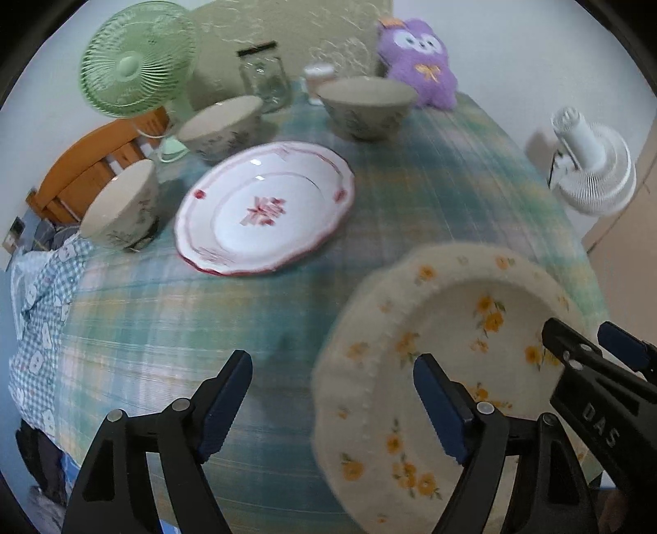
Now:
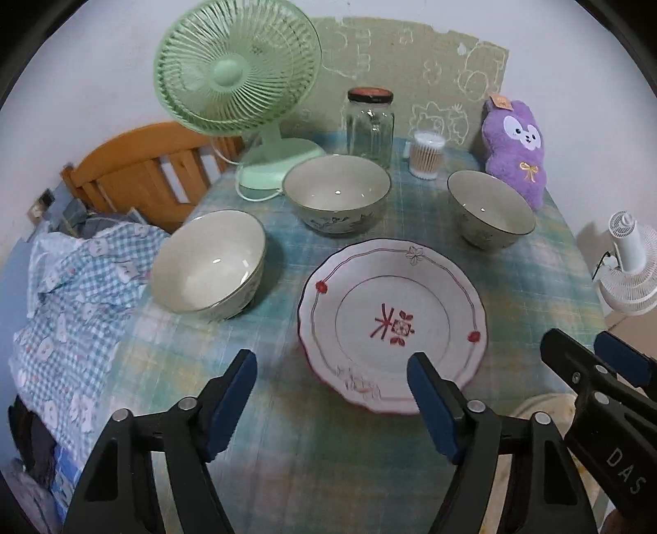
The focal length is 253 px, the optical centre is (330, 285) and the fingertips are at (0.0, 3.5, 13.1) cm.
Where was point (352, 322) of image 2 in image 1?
[227, 216]
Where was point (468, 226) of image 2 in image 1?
[339, 115]
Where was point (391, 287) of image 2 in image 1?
[265, 183]
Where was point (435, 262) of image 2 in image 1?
[304, 151]
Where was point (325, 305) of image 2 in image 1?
[203, 208]
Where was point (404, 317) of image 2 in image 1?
[276, 202]
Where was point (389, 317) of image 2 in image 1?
[260, 205]
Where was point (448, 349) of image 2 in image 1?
[318, 218]
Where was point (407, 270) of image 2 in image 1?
[280, 166]
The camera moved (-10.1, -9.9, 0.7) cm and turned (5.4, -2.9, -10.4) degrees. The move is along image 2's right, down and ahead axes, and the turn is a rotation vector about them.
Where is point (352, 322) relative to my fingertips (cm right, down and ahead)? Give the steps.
Same point in image 1: (227, 216)
Lens distortion: too large to triangulate
Depth ≈ 23.9 cm
Right of the camera = (x - centre x) · depth / focal length = (352 - 330) · 23.9 / 253 = 2.1 cm
Down from the camera = (y - centre y) · depth / focal length = (322 - 285) · 23.9 / 253 = 3.5 cm
From the fingertips = (right, down, depth) - fingertips = (2.1, 3.5, 23.9) - (0.0, 3.5, 13.1) = (2.1, 0.0, 10.8) cm
Between the fingers? no
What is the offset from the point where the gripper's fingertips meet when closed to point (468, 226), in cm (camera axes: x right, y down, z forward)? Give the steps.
Same point in image 1: (339, 115)
Lens distortion: too large to triangulate
Depth ≈ 25.0 cm
Right of the camera ≈ 15.6 cm
Down from the camera ≈ -6.7 cm
From the fingertips = (right, down, depth) - fingertips = (15.6, -6.7, 25.0) - (0.0, 3.5, 13.1) = (15.6, -10.2, 11.9) cm
Between the fingers? no
